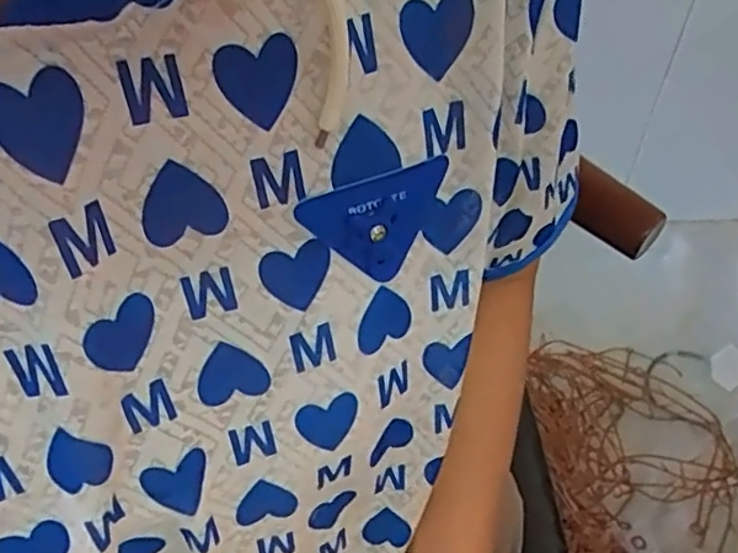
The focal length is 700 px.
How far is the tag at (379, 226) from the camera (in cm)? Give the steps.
Endpoints: (294, 216), (447, 165)
True span ~ 5.9 cm
Span in pixels = sqrt((447 - 294)**2 + (216 - 165)**2) = 161 px
Depth = focal length * true span / span in pixels = 700 * 5.9 / 161 = 25.7 cm
